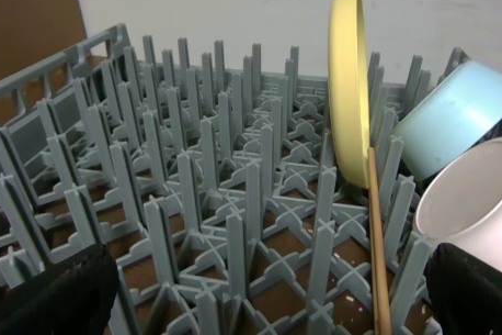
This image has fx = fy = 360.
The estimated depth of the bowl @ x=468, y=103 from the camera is 27.0 centimeters.
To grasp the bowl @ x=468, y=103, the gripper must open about 5.1 centimeters.
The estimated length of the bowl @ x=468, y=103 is 10.4 centimeters.
